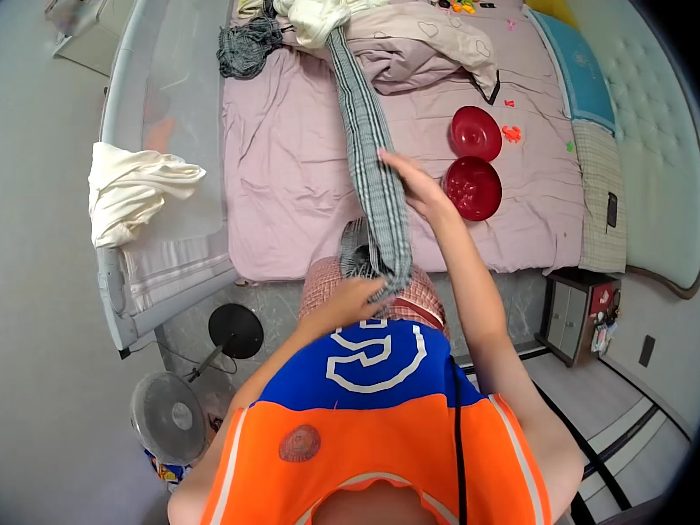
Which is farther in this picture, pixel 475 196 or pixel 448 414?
pixel 475 196

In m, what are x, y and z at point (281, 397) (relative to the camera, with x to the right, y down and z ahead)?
(-0.068, 0.142, 0.250)

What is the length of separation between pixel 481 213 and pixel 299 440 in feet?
2.92

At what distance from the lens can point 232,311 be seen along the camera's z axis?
1447 mm

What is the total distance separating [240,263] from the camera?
0.90 meters

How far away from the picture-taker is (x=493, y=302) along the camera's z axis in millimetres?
370

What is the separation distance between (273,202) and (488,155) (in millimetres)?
798

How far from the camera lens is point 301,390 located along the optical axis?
0.26 m

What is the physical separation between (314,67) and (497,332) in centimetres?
101.5

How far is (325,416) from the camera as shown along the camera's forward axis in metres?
0.23

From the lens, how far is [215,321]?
1490 millimetres

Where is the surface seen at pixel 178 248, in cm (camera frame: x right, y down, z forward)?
(-43.2, -3.8, 58.2)

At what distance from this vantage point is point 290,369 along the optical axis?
0.30m

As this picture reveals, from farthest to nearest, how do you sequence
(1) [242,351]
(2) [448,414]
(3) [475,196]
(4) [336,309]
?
1. (1) [242,351]
2. (3) [475,196]
3. (4) [336,309]
4. (2) [448,414]

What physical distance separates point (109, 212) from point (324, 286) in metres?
0.49

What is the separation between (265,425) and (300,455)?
5.0cm

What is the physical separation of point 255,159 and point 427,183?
0.69m

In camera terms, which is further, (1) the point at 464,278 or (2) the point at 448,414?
(1) the point at 464,278

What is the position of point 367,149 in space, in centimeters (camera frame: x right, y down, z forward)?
(3.4, -19.4, 43.7)

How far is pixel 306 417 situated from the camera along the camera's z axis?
22.6cm

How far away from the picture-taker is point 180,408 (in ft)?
2.20

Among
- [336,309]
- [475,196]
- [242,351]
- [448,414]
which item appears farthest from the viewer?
[242,351]

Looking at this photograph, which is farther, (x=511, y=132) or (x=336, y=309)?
(x=511, y=132)
